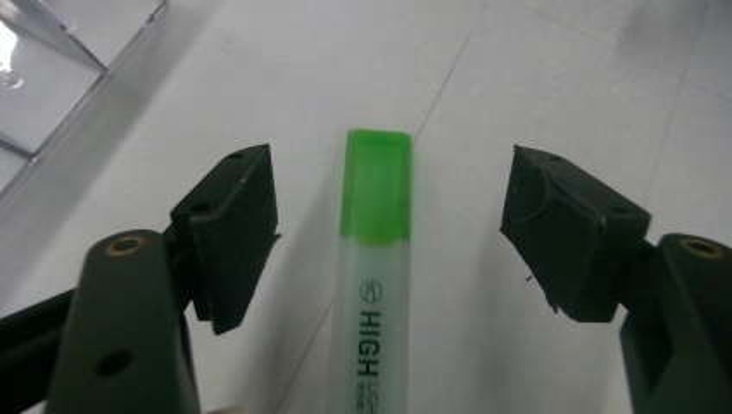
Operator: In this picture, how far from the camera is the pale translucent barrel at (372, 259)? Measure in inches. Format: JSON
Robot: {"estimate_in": 4.7}
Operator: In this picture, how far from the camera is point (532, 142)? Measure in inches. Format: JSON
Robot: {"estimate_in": 5.9}
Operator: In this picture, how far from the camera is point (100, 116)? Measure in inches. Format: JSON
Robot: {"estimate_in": 5.5}
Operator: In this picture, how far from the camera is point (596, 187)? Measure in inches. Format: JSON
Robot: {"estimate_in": 3.3}
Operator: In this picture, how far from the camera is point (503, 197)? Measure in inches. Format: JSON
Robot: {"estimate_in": 5.6}
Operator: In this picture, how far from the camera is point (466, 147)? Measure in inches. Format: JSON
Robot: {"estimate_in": 5.8}
